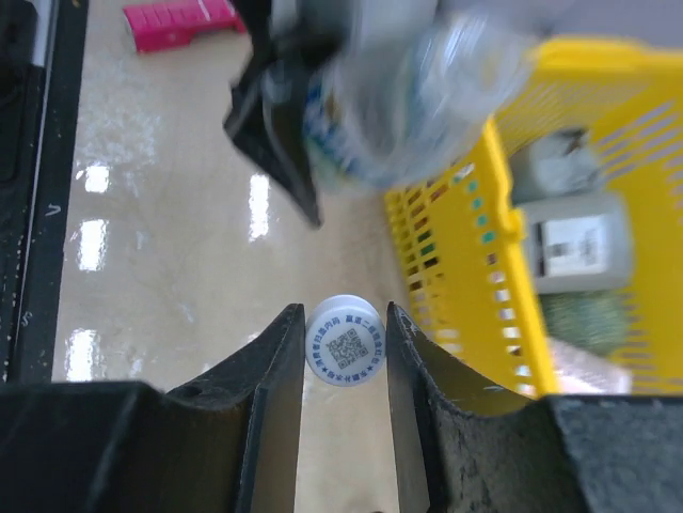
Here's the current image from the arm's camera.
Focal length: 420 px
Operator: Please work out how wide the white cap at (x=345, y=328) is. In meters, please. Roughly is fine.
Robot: I'd estimate 0.02 m.
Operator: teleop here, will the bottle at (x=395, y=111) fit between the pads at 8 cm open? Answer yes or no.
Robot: Yes.
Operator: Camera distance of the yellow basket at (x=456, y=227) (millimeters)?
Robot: 391 mm or so.
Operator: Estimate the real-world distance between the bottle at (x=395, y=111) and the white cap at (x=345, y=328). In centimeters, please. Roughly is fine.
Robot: I'd say 9 cm.
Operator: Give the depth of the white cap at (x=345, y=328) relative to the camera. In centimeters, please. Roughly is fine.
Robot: I'd estimate 14 cm.
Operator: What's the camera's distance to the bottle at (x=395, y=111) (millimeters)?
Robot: 171 mm.
